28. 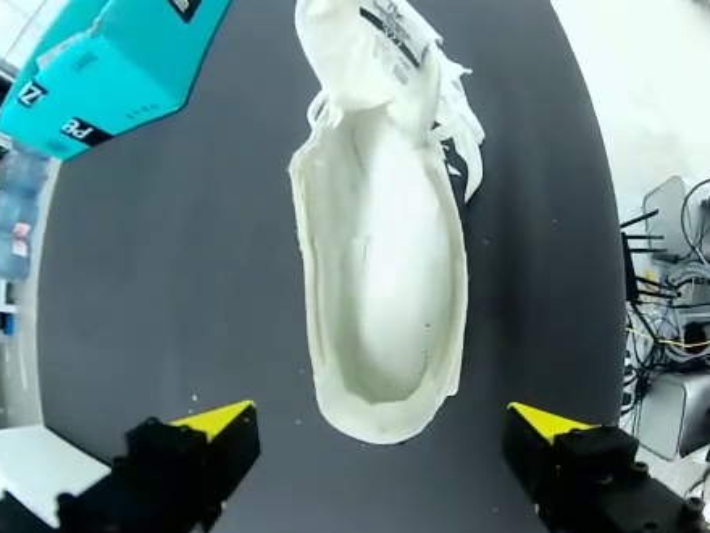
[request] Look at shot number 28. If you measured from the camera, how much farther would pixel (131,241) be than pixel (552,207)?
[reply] About 7.7 centimetres.
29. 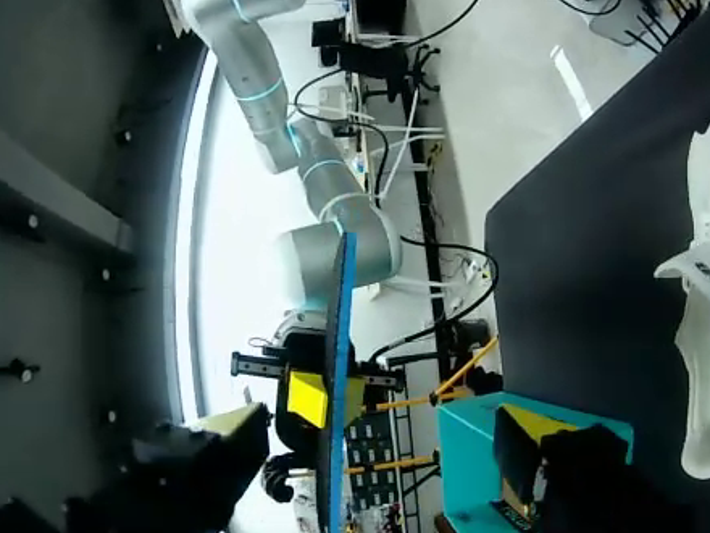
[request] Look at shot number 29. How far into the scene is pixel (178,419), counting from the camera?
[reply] About 258.4 centimetres.
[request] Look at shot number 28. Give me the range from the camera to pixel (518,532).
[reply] About 18.4 centimetres.
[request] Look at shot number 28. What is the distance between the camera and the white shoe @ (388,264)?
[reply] About 17.7 centimetres.
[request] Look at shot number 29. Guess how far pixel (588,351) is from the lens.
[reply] About 39.7 centimetres.
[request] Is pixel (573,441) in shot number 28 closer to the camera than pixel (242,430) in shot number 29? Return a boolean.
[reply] True
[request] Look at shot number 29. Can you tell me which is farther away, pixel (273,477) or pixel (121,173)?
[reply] Pixel (121,173).
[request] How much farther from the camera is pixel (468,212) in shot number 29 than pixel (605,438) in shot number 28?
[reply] 252.5 centimetres.
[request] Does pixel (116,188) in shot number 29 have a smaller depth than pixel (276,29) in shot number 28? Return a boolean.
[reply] False
